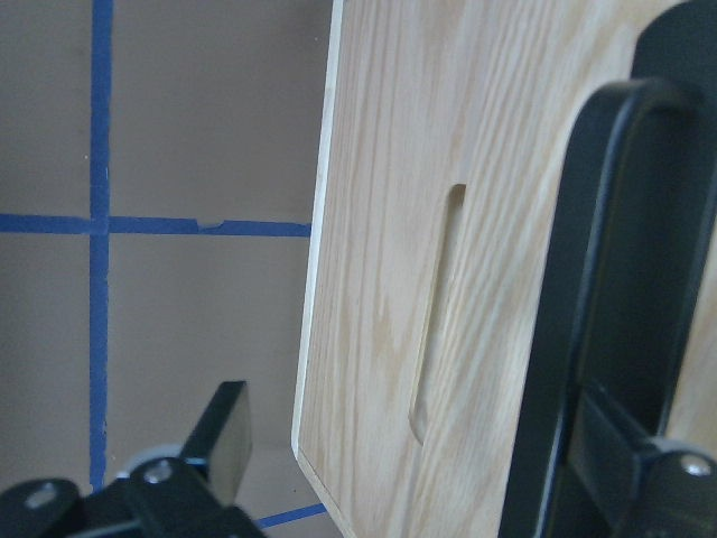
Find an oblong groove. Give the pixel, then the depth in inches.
(437, 315), 9.4 inches
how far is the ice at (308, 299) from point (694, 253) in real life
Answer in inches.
not in this picture
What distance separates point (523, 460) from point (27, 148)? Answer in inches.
10.9
